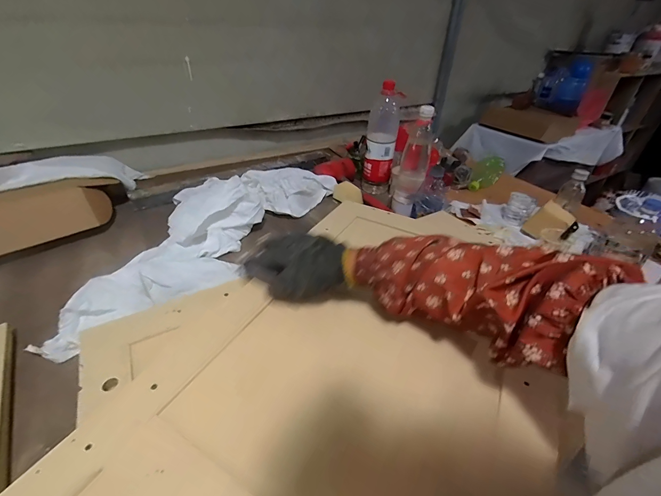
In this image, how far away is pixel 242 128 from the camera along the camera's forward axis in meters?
1.160

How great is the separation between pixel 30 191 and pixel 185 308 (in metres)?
0.570

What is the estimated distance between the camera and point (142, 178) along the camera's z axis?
38.65 inches

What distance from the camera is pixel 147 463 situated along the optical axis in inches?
10.17

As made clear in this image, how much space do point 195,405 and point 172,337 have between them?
0.109m

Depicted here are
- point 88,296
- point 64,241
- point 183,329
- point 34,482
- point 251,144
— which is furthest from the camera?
point 251,144

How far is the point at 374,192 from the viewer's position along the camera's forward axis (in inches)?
39.47

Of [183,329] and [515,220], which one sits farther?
[515,220]

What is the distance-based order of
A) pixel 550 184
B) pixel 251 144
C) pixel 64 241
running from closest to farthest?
pixel 64 241
pixel 251 144
pixel 550 184

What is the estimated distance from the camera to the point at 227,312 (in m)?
0.405

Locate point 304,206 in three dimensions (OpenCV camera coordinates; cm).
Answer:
(-7.4, -11.6, 86.1)

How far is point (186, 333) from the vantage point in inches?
15.05

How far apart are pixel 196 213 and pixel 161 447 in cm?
54.2

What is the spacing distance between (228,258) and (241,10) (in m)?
1.220

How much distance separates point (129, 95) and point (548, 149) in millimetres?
1596

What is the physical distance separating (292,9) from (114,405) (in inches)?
58.25

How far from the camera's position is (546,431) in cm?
29.4

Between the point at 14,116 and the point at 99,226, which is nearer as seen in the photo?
the point at 99,226

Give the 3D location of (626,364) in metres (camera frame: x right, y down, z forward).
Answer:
(0.191, 0.075, 0.197)

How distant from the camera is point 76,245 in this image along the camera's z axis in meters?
0.676

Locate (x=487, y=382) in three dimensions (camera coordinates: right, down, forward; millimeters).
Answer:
(172, 147, 335)

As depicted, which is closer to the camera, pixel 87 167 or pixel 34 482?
pixel 34 482

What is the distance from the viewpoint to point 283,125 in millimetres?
1210
